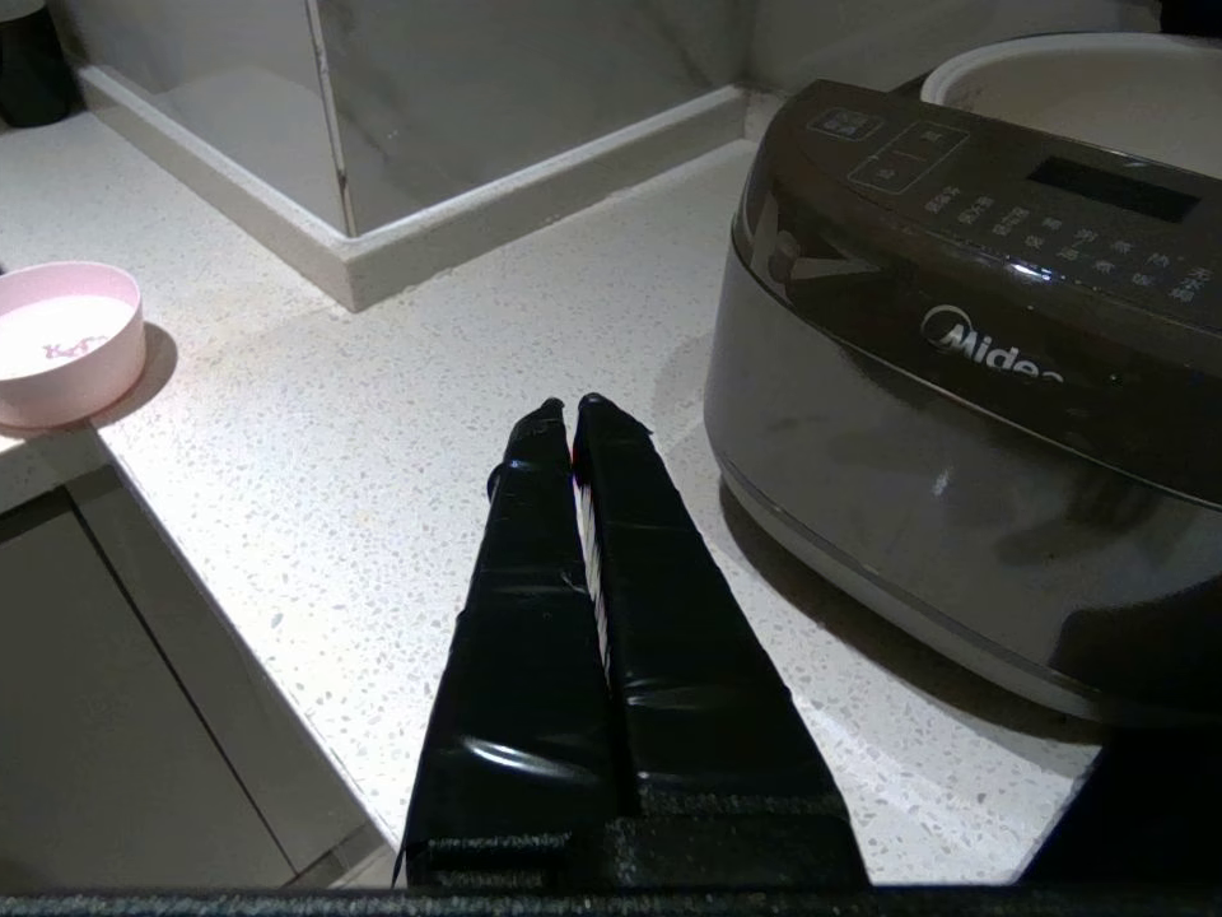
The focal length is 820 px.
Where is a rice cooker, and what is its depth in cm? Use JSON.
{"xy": [1017, 390], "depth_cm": 22.3}
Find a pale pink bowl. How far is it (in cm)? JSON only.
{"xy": [33, 341], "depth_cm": 50.0}
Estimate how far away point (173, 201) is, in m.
0.648
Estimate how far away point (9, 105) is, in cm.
74.0
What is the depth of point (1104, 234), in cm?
21.9
